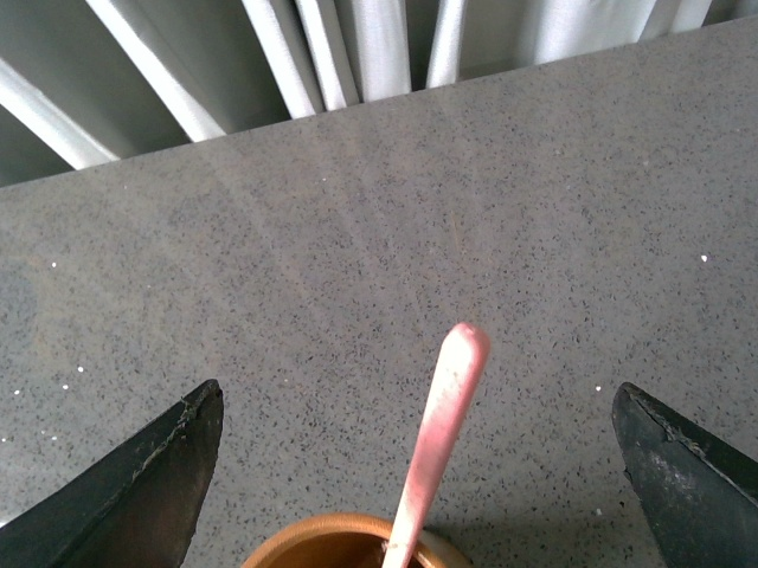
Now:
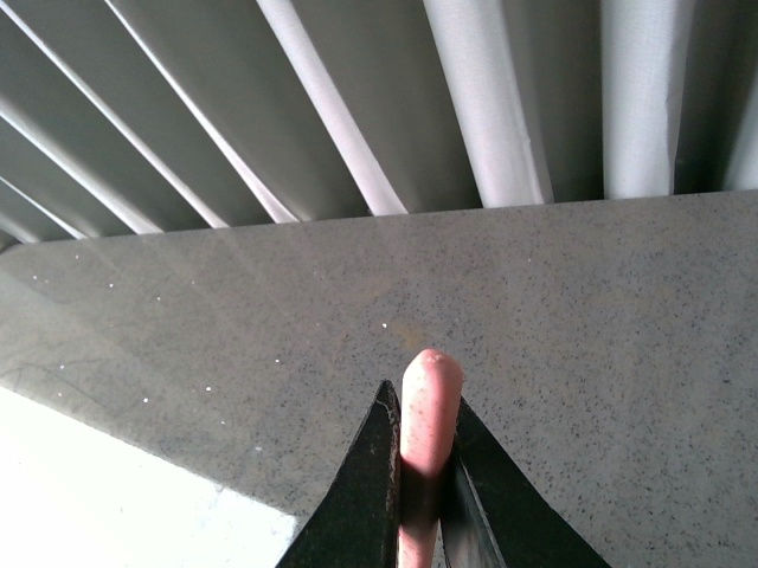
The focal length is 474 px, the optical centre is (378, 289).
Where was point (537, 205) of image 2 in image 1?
[112, 161]
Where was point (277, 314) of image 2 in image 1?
out of view
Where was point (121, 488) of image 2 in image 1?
out of view
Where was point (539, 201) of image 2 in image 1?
[112, 157]
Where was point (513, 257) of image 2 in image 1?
[80, 222]
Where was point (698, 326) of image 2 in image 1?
[222, 262]
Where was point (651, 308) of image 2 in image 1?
[189, 252]
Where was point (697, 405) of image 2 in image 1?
[206, 340]
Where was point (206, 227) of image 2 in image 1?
out of view
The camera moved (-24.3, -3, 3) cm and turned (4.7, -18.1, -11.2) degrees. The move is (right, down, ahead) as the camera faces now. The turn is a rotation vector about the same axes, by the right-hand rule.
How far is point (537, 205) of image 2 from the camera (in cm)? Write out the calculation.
Same point in image 1: (112, 161)
Lens distortion: small
Without the rotation = (112, 161) rotated by (-4.7, 18.1, 11.2) degrees = (308, 183)
Shift in x = 308 − 537 = -229 px
Pixels from centre = 308 − 378 = -70 px
Depth = (focal length × move right − pixels from centre × move ahead) / shift = (474 × (-24.3) − (-70) × 3) / (-229) = (-11518.2 − (-210)) / (-229) = -11308.2 / (-229) = 49.4 cm
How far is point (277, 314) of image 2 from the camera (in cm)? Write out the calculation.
Same point in image 1: out of view, so can't triangulate
Depth by eye ≈ 52.7 cm
